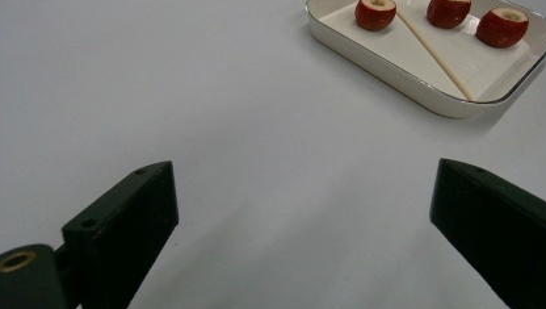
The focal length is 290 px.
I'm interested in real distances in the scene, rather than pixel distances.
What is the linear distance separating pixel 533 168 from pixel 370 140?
0.09 meters

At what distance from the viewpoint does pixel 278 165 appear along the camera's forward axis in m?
0.15

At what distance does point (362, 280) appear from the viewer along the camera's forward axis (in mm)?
117

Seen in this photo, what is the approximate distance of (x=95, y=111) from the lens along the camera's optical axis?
16.6 centimetres

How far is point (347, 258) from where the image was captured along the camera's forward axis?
122 mm

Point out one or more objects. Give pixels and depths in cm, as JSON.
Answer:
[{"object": "tray", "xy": [416, 92], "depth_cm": 17.2}]

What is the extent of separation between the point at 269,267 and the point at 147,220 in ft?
0.20

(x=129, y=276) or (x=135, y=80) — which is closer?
(x=129, y=276)

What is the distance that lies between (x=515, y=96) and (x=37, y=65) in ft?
1.05

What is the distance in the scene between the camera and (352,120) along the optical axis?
170mm

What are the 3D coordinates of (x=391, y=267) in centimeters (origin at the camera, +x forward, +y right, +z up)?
(12.0, 5.1, -4.8)

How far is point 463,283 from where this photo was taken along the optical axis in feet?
0.39

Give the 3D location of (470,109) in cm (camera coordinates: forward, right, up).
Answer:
(16.0, 11.2, 2.5)

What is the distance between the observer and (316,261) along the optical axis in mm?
121

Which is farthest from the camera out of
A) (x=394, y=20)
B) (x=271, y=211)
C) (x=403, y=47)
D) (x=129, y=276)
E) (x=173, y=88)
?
(x=394, y=20)

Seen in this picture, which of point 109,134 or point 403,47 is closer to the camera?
point 109,134

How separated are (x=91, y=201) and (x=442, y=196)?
5.70 inches

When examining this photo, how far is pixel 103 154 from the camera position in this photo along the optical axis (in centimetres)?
14.8
